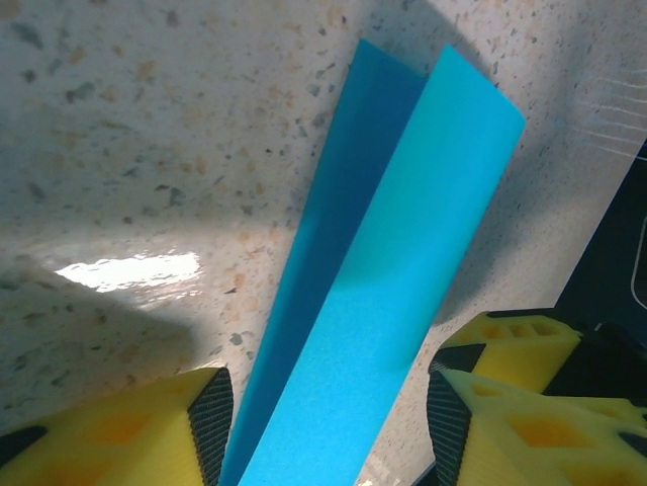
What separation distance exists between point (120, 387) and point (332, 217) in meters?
0.063

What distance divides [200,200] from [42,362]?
3.9cm

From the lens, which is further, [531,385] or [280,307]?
[531,385]

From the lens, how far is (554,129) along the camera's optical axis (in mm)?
212

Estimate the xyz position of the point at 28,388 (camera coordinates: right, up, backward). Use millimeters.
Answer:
(-52, -26, -68)

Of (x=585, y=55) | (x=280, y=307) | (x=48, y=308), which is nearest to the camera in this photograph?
(x=48, y=308)

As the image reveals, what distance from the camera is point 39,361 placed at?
0.222 ft

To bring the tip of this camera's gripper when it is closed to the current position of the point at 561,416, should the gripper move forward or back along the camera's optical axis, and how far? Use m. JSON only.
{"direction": "back", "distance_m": 0.027}

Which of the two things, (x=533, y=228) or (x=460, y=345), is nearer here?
(x=460, y=345)

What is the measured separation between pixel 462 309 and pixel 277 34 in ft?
0.674

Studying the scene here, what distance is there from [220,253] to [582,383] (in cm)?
17.8

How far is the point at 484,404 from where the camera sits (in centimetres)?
7.0

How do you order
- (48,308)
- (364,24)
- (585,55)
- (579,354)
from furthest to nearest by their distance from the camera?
(585,55), (579,354), (364,24), (48,308)

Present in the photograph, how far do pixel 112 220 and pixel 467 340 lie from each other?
0.154 meters

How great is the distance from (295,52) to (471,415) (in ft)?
0.244

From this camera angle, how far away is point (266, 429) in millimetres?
122

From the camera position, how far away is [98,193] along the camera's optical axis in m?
0.063

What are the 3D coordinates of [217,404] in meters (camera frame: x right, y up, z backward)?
(-0.022, -0.034, -0.083)

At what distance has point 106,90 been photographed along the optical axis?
0.187 ft

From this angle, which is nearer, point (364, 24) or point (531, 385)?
point (364, 24)

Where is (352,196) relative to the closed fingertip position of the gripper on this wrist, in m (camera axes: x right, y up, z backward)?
(0.007, 0.047, -0.016)

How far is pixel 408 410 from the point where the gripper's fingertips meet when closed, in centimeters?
18.4

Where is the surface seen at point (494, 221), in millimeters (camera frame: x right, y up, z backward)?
(91, 11, -208)

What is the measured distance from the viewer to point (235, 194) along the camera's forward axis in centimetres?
8.2

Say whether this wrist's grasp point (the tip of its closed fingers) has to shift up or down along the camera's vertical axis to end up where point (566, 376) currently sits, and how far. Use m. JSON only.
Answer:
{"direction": "down", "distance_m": 0.026}

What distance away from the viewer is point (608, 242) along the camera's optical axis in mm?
571

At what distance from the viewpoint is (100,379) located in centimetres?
7.8
